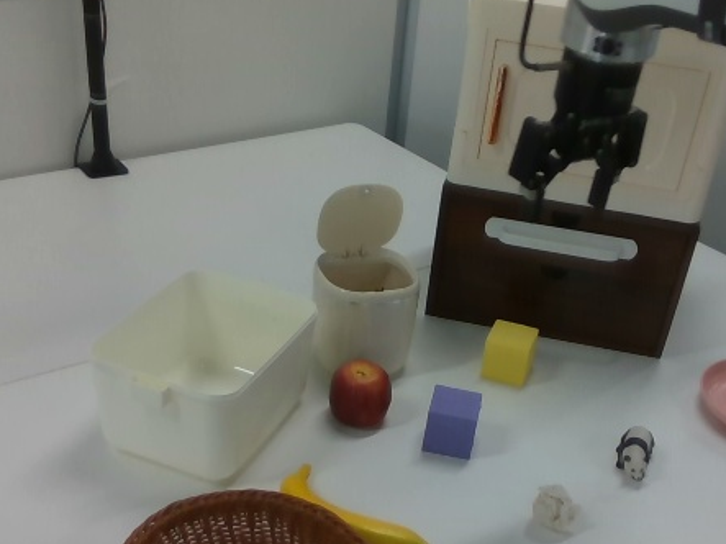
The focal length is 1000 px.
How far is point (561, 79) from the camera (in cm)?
93.3
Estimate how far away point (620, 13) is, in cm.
74.8
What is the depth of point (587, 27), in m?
0.882
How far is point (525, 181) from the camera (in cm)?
95.0
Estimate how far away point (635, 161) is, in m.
1.018
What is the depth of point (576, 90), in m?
0.920
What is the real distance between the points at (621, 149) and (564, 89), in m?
0.129
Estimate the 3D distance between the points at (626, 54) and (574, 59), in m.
0.053
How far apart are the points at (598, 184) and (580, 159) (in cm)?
6.5
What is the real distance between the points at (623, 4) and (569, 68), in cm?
18.2
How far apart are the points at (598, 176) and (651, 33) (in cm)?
17.7
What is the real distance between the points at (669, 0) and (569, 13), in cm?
19.7
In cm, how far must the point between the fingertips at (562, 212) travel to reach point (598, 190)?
4.7
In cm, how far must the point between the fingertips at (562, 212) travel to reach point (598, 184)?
5.0
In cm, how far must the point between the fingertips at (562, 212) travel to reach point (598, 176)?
5.4
